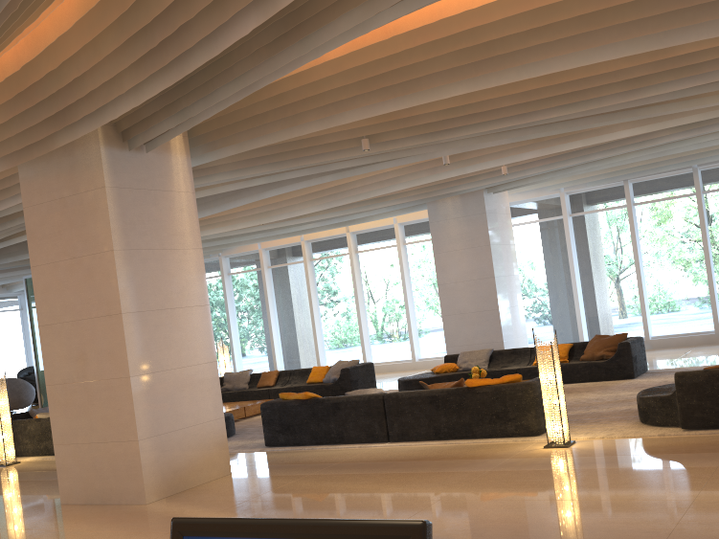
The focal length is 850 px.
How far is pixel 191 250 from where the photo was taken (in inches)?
368

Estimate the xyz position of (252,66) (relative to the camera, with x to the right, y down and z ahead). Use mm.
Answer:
(-829, -1577, 6708)

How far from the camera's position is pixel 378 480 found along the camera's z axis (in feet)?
25.9

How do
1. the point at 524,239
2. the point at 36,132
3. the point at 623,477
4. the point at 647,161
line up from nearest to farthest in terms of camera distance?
the point at 623,477 → the point at 36,132 → the point at 647,161 → the point at 524,239

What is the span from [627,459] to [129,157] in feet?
18.5

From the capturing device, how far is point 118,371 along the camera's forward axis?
8.47 meters

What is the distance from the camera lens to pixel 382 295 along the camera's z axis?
2065 cm

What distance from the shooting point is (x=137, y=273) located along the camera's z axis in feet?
28.4

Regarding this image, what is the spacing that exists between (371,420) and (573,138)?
513 cm

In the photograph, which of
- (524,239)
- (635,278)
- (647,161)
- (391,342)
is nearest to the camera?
(647,161)

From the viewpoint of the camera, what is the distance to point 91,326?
865cm

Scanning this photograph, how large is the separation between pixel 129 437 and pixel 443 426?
3362 mm

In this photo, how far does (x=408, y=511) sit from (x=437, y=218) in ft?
35.2

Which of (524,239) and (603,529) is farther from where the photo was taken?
(524,239)

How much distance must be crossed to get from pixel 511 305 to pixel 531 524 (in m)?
11.2

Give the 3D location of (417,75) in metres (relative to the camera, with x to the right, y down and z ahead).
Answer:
(0.54, -1.80, 7.89)

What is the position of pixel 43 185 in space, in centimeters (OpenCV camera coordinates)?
(-324, -86, 896)

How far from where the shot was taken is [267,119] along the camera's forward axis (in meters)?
8.98

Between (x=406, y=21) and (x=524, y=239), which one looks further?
(x=524, y=239)

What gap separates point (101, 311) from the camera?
8.57m

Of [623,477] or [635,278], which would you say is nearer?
[623,477]

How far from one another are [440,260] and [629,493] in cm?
1084

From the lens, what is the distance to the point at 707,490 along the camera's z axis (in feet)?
19.3
